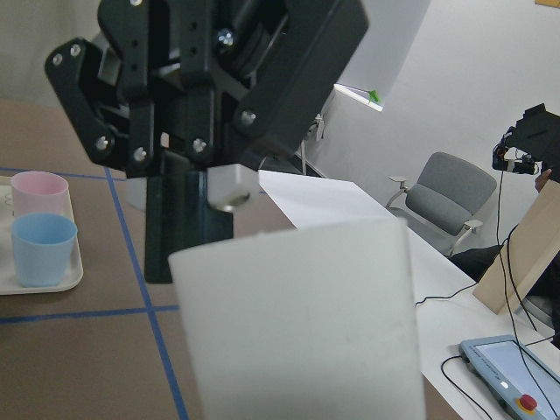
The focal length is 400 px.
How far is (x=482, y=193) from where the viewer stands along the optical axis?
2.430 m

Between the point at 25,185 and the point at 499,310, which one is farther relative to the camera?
the point at 499,310

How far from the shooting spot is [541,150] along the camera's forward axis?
108.7 cm

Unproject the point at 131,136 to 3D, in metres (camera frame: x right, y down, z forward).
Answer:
(-0.057, -0.028, 0.155)

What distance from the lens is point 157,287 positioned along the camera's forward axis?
62.7cm

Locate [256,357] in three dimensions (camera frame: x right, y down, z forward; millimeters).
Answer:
(-7, 44, 118)

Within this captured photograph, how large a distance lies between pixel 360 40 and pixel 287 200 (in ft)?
3.929

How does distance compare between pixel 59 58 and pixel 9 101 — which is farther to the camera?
pixel 9 101

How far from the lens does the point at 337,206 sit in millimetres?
1450

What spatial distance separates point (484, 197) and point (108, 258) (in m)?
2.320

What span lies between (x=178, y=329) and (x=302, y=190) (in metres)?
0.968

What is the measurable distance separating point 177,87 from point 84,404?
16.30 inches

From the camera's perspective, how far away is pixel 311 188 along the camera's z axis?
152.1cm

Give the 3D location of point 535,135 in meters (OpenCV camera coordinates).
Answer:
(0.697, -0.202, 1.107)

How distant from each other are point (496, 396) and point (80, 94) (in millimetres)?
946

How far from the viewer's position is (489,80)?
255.4 cm

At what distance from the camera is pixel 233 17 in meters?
0.141

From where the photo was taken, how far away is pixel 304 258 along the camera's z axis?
0.368 ft

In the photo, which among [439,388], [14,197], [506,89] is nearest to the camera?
[14,197]

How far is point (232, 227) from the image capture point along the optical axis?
15.5 centimetres

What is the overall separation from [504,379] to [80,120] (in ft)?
3.156

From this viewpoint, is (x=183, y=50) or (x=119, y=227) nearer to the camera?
(x=183, y=50)

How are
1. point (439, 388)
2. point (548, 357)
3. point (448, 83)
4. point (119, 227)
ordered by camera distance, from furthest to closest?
point (448, 83), point (548, 357), point (439, 388), point (119, 227)
